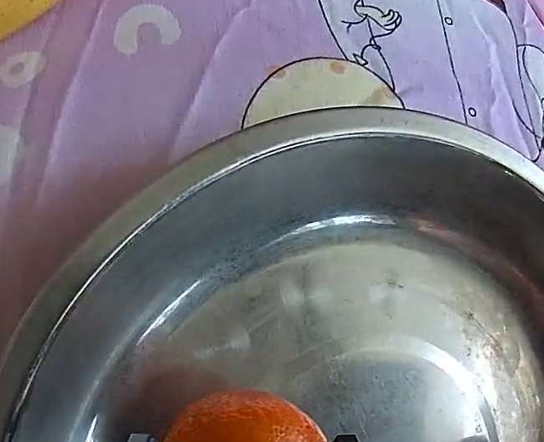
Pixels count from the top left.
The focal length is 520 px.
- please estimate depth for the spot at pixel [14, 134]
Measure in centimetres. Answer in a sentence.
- Relative to the camera, the spot at pixel [14, 134] sits at a depth of 13.1 cm.
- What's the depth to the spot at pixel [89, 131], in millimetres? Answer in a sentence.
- The distance from the camera to the spot at pixel [89, 131] is 137 mm.
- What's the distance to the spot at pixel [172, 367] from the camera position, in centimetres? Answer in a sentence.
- Along the camera's viewing axis, the spot at pixel [172, 367] is 13.2 cm out.
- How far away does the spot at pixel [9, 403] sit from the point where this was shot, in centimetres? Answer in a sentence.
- The spot at pixel [9, 403] has a depth from the camera of 9.1 cm.
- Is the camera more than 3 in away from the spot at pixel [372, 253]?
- Yes
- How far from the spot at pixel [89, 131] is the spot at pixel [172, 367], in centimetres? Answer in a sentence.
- Measured point to point, the spot at pixel [172, 367] and the spot at pixel [89, 131] are 7.0 cm apart.
